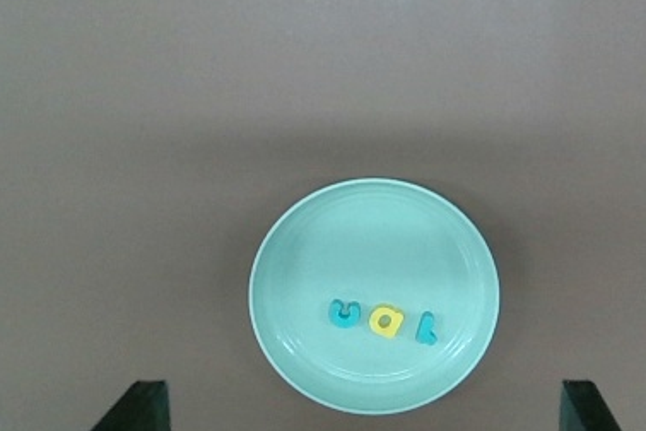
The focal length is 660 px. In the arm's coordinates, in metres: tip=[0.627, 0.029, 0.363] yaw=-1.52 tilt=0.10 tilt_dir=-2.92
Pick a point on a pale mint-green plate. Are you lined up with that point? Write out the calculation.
Pale mint-green plate: pixel (375, 281)
Going straight down, the gripper lands at: (387, 133)
Error right in the image ≈ -0.012 m
Error up in the image ≈ -0.121 m
Image right, in the arm's axes = (cos(yaw), sin(yaw)) = (cos(-1.52), sin(-1.52)) = (0.051, -0.999)
Image up, in the arm's axes = (-sin(yaw), cos(yaw)) = (0.999, 0.051)
Move = error right · image right + error up · image up = -0.012 · (0.051, -0.999) + (-0.121) · (0.999, 0.051) = (-0.121, 0.006) m
Goal = tip + move = (0.627, 0.029) + (-0.121, 0.006) = (0.506, 0.035) m
Distance to move = √((-0.121)² + 0.006²) = 0.121 m
Lined up (within 0.02 m)? 0.121 ≥ 0.02, so no
